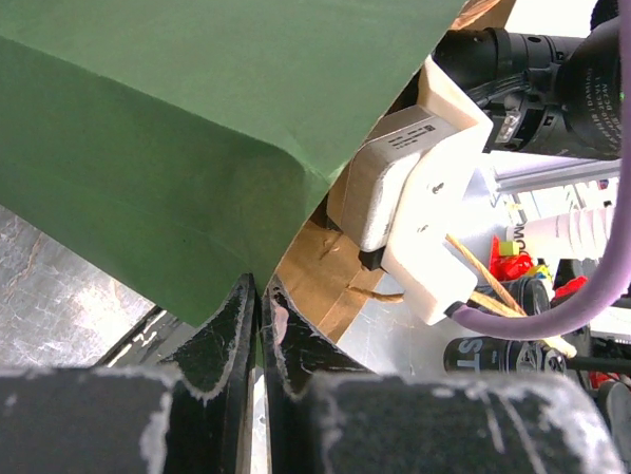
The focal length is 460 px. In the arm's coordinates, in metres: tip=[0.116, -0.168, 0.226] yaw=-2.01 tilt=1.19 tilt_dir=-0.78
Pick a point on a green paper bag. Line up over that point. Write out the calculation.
Green paper bag: pixel (149, 99)
Going straight down, the gripper lands at: (194, 283)
Offset right in the image ~ -0.040 m
Offset up in the image ~ 0.051 m
Image right, in the arm's axes = (cos(yaw), sin(yaw)) = (cos(-2.01), sin(-2.01)) = (-0.425, -0.905)
Image up, in the arm's axes = (-sin(yaw), cos(yaw)) = (0.905, -0.425)
Move = offset right * image right + offset up * image up = -0.040 * (-0.425, -0.905) + 0.051 * (0.905, -0.425) = (0.063, 0.015) m
New position = tip + move = (0.116, -0.168) + (0.063, 0.015) = (0.179, -0.153) m
Length of the move = sqrt(0.063**2 + 0.015**2) = 0.065 m
Lined up already (within 0.02 m)? 0.065 >= 0.02, so no
